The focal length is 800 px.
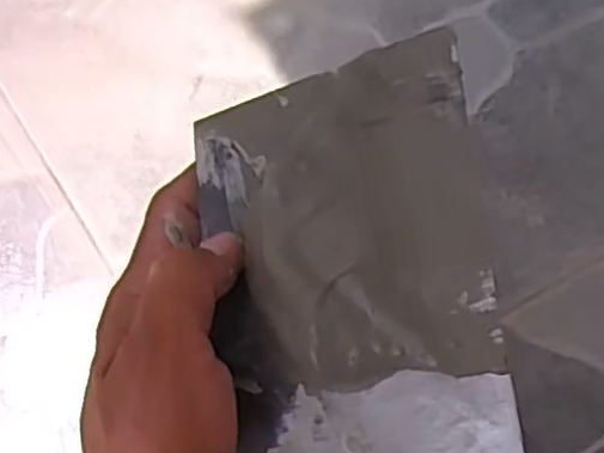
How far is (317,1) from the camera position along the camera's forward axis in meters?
0.46

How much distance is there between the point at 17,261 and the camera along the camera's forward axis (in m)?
0.49

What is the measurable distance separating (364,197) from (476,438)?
7.8 centimetres

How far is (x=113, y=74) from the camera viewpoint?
1.588 feet

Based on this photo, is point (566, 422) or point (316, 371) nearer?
point (316, 371)

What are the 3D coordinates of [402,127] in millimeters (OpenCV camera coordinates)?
(32, -32, 256)

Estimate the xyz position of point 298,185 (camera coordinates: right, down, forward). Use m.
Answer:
(-0.001, -0.013, 0.252)

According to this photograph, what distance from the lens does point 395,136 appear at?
10.03 inches

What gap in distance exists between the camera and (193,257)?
24.6 cm

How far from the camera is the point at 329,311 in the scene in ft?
0.79

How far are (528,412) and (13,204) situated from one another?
33.6 cm

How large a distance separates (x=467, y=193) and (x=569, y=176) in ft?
0.76

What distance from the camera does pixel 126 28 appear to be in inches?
18.92

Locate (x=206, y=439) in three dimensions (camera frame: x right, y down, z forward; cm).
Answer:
(-2.8, 6.1, 22.9)

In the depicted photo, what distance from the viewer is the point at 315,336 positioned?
24.0cm

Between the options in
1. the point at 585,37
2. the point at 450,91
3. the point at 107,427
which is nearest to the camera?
the point at 107,427

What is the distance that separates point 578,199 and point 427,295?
0.25m

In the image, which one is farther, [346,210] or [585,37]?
[585,37]

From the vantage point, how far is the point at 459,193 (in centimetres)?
25.0

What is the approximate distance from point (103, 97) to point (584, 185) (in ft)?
0.95

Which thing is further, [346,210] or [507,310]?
[507,310]

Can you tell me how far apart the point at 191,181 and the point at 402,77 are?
0.266 ft

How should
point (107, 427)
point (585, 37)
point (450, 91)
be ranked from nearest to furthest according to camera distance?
1. point (107, 427)
2. point (450, 91)
3. point (585, 37)
